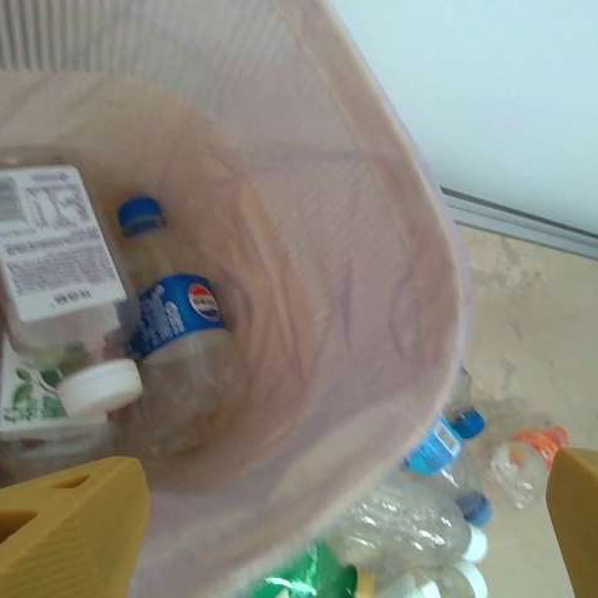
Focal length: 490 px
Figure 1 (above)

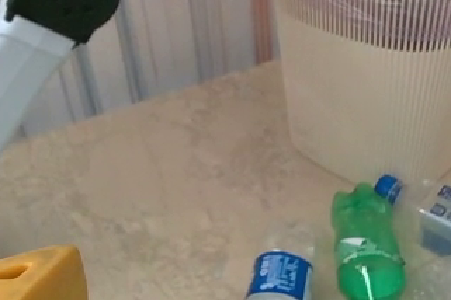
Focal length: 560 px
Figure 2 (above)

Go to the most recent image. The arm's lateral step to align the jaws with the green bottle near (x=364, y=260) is 3 inches to the right.
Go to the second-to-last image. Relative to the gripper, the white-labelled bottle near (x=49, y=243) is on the left.
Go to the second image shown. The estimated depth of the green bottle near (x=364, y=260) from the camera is 19 inches.
